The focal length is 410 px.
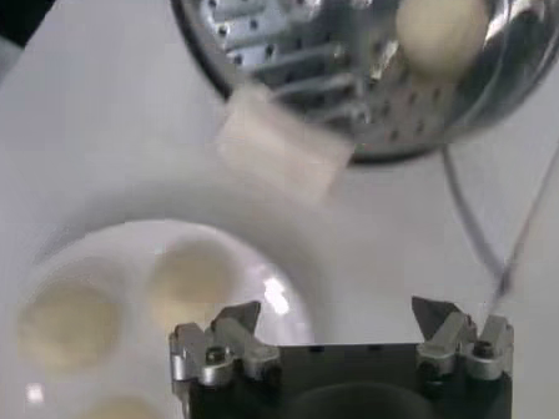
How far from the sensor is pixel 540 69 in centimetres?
26.4

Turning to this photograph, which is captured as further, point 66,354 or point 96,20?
point 96,20

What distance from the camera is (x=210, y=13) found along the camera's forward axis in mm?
320

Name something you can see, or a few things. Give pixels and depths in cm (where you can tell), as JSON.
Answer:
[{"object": "steamer", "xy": [287, 59], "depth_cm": 32.4}, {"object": "thin cable", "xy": [525, 227]}]

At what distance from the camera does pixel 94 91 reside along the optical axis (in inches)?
17.77

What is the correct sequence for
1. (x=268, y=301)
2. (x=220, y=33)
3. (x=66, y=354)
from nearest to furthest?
(x=220, y=33)
(x=66, y=354)
(x=268, y=301)

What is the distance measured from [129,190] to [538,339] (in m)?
0.518

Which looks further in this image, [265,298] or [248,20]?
[265,298]

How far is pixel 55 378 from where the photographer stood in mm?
423

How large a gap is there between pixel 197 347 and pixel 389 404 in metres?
0.075

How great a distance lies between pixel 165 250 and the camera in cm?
43.0

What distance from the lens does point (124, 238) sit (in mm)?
421

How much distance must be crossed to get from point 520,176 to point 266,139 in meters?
0.393

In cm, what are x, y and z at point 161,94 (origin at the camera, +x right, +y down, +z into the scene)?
(-12.4, -12.3, 45.8)

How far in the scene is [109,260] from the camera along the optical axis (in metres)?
0.423

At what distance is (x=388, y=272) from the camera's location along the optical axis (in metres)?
0.470

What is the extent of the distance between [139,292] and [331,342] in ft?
0.696

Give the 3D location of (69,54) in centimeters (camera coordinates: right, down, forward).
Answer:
(-21.4, -15.9, 45.1)
